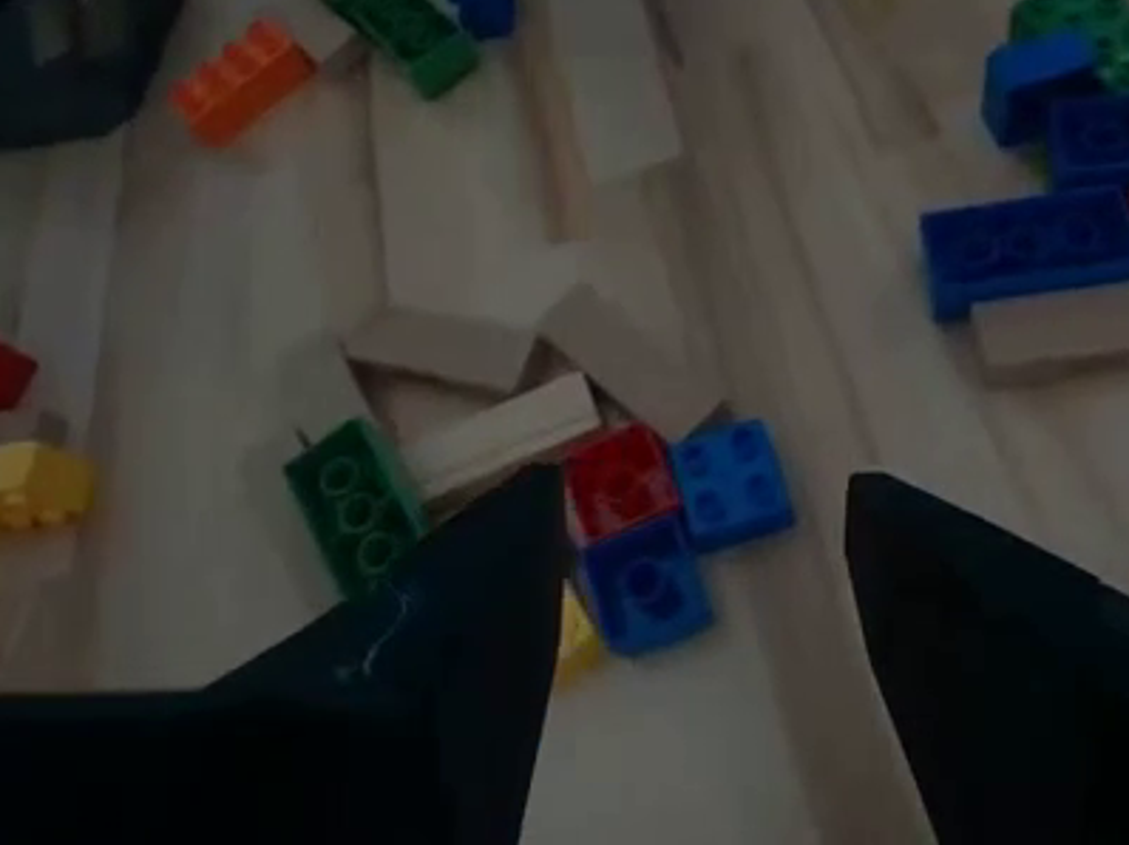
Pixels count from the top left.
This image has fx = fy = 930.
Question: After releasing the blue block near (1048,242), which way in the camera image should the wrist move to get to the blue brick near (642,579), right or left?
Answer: left

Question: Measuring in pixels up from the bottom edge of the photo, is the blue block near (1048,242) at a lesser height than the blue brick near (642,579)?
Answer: no

